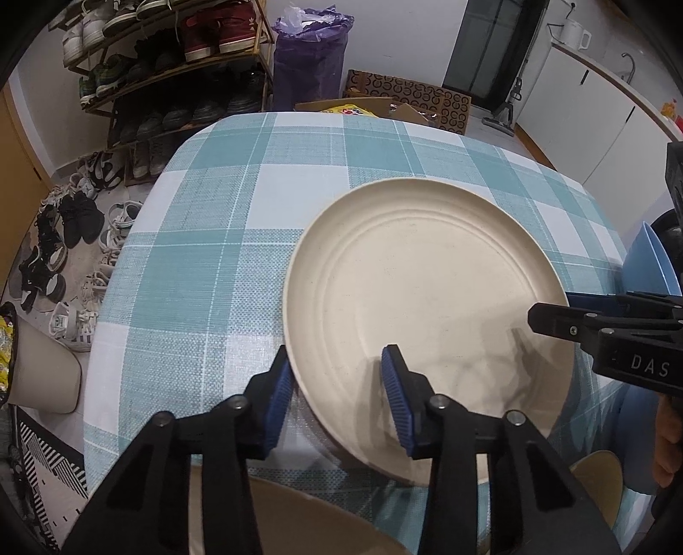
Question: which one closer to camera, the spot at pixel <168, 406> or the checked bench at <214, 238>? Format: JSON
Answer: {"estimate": "spot at pixel <168, 406>"}

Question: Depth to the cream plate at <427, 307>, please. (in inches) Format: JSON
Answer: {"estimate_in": 6.0}

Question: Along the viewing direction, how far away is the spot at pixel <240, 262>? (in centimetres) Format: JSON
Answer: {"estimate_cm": 16.0}

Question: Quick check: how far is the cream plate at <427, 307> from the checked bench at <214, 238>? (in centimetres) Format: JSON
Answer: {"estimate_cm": 14.8}

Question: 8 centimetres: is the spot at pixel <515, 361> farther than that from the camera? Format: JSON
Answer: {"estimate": true}

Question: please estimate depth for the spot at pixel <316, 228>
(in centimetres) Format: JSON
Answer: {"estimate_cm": 14.6}

